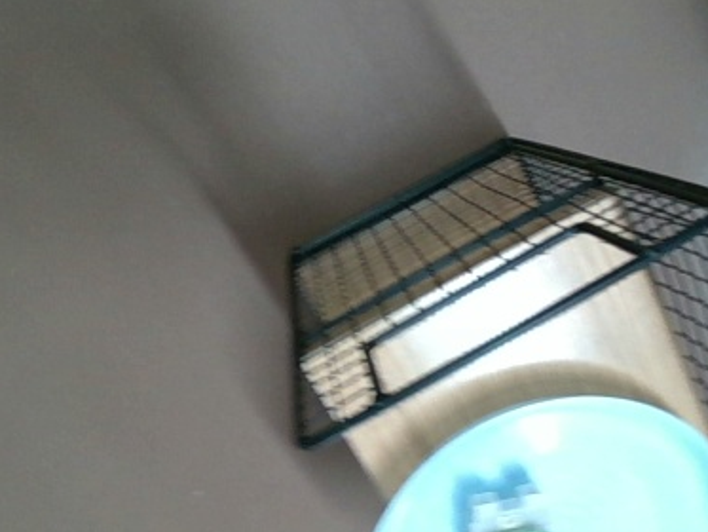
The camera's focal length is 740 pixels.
Please tell me the depth of the spot at pixel (x=365, y=418) as seen from the camera. No need to be exact. Answer in a sentence.

The image puts the spot at pixel (x=365, y=418) at a depth of 23 cm.

From the camera's point of view, is the spot at pixel (x=591, y=69) more than 22 cm away?

yes

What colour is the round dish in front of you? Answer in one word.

Turquoise

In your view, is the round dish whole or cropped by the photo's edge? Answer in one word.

Cropped

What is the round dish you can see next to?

A wire mesh frame

Along the viewing direction, how far away is the plate at (x=648, y=496)? No need to be exact. Answer in a sentence.

The z-distance from the camera to the plate at (x=648, y=496) is 34 cm.

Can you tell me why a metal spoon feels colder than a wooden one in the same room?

Metal conducts heat away from your hand faster than wood does.

